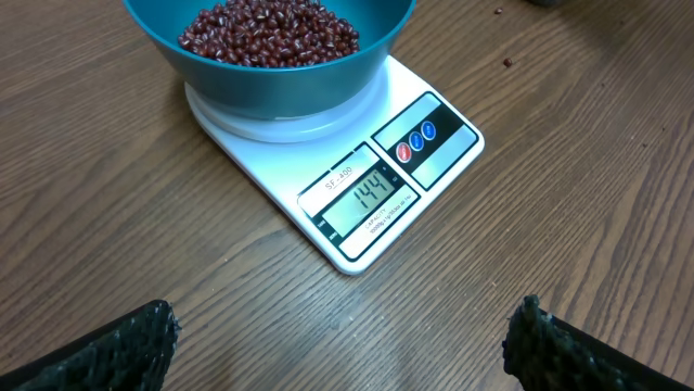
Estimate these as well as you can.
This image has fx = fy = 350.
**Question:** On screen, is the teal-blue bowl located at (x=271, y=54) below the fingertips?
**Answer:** no

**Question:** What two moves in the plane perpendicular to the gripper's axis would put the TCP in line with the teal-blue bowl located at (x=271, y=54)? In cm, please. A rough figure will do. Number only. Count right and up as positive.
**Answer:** -5, 5

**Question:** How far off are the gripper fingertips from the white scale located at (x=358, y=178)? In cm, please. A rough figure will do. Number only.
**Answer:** 15

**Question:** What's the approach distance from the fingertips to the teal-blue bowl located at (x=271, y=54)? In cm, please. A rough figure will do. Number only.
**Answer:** 17

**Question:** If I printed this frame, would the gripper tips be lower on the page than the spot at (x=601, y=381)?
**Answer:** no

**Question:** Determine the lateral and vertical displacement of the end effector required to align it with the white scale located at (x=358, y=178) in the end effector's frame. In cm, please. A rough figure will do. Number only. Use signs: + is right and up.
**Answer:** 1, -2

